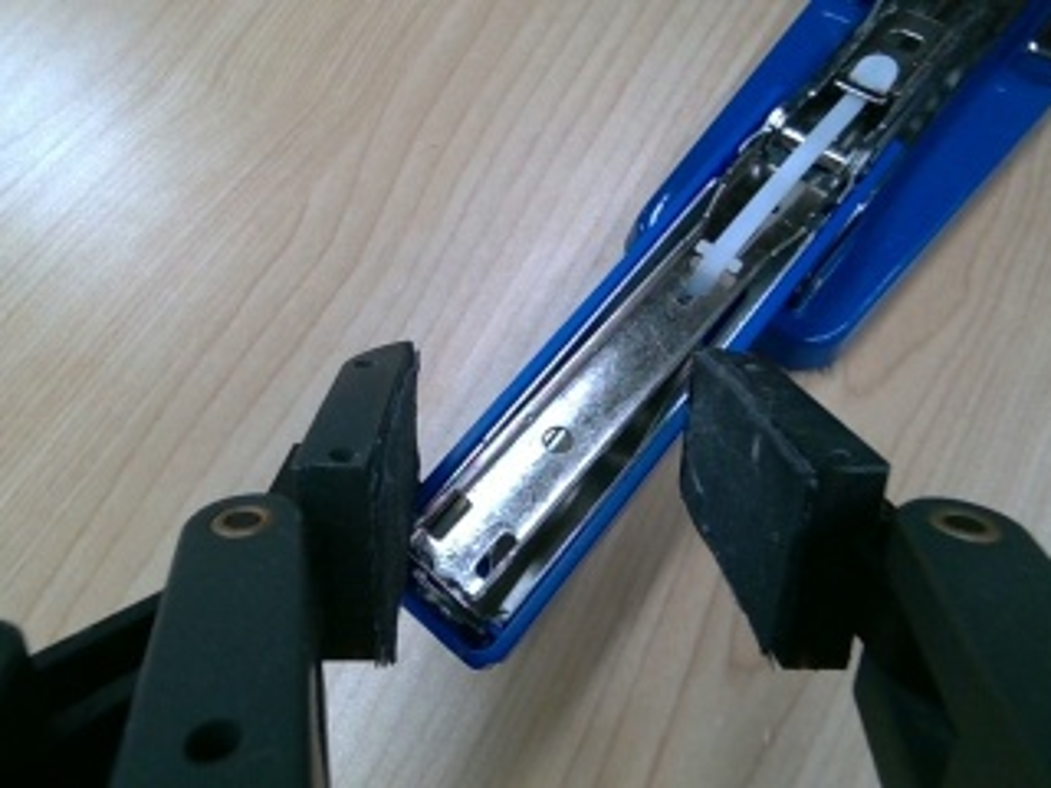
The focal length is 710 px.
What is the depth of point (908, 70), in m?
0.150
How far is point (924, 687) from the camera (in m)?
0.064
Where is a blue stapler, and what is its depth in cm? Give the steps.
Position in the image: (894, 93)
Opposite edges: (648, 205), (827, 359)
Size in the image = √((827 - 648)² + (359 - 205)²) = 236 px
Physical size ≈ 4.9 cm
Depth = focal length · physical size / size in the image = 710 · 4.9 / 236 = 14.7 cm
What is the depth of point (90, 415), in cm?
15.7
